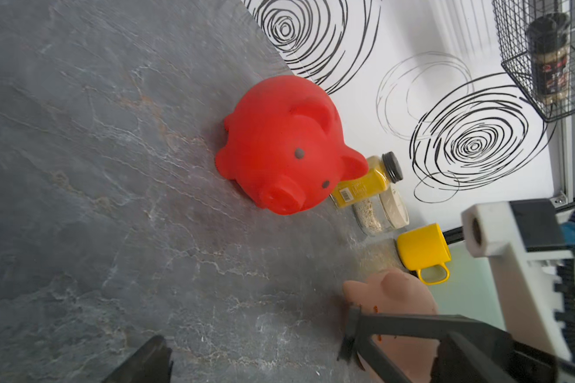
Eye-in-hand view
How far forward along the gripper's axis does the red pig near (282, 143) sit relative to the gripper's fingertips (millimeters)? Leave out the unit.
134
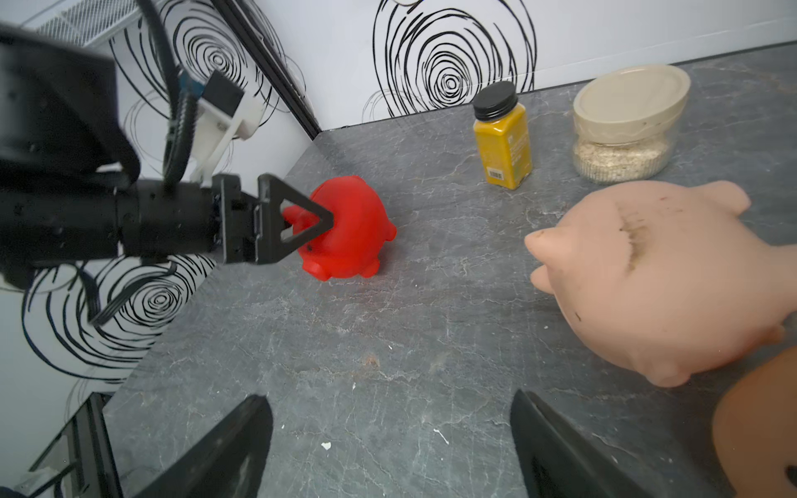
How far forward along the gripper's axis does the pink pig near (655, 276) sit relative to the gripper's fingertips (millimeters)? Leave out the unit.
59
